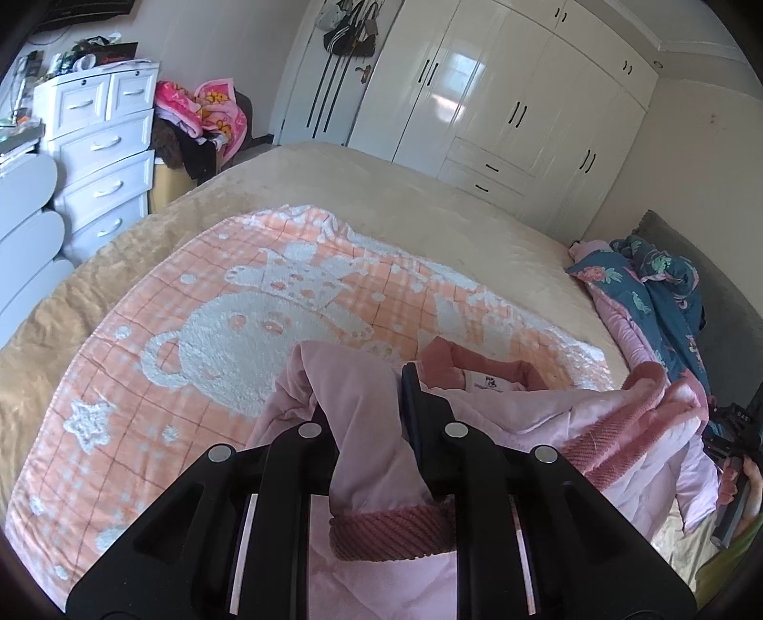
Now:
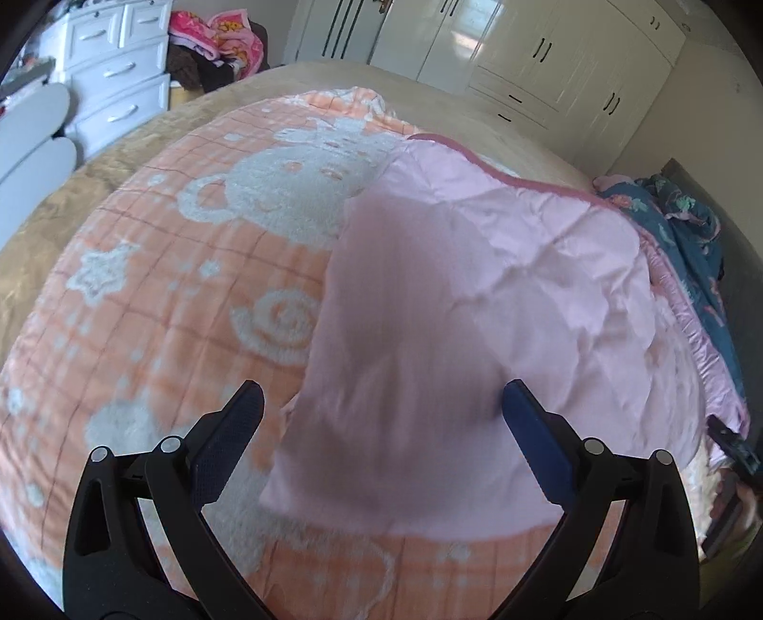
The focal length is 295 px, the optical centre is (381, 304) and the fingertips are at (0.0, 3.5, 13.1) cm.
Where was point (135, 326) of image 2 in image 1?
[121, 476]
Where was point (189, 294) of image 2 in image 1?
[157, 456]
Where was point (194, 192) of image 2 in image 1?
[154, 352]
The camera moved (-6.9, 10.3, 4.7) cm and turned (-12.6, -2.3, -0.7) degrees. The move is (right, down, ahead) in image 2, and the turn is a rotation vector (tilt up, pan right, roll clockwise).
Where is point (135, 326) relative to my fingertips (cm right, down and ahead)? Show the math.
Match in image 1: (121, 476)
Lens distortion: too large to triangulate
Depth by eye ≈ 14.7 cm
Right of the camera ≈ -16.6 cm
Down from the camera ≈ 1.5 cm
From the fingertips = (right, down, depth) - fingertips = (-16.6, 1.5, 14.7) - (0.0, 3.5, 13.1) = (-16.6, -2.0, 1.6) cm
Between the fingers? no
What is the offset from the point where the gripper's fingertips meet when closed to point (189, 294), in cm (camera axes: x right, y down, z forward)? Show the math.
Match in image 1: (157, 456)
Lens distortion: too large to triangulate
Depth by eye ≈ 17.8 cm
Right of the camera ≈ -13.7 cm
Down from the camera ≈ -0.7 cm
From the fingertips = (right, down, depth) - fingertips = (-13.7, -0.7, 17.8) - (0.0, 3.5, 13.1) = (-13.7, -4.2, 4.7) cm
Between the fingers? no
